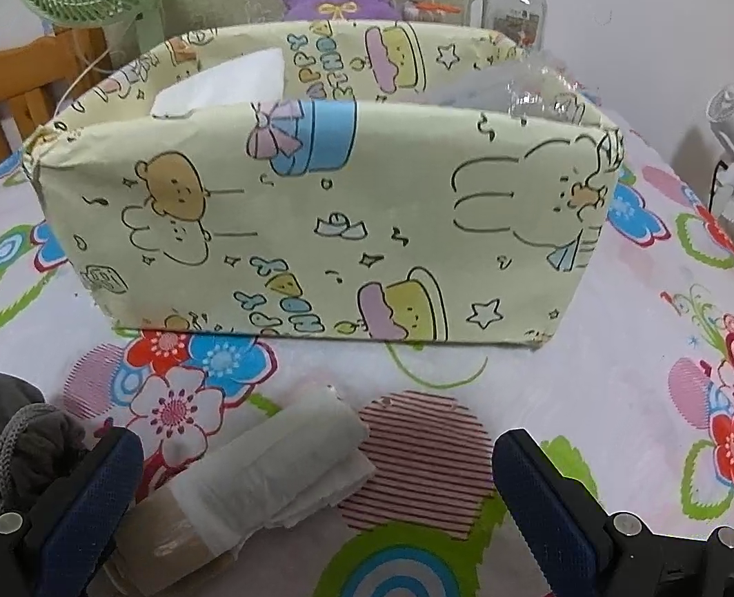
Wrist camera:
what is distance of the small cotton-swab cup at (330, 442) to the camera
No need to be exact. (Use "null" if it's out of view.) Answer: null
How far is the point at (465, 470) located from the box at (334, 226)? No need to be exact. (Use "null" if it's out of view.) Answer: 92mm
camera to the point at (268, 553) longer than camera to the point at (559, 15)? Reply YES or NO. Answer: NO
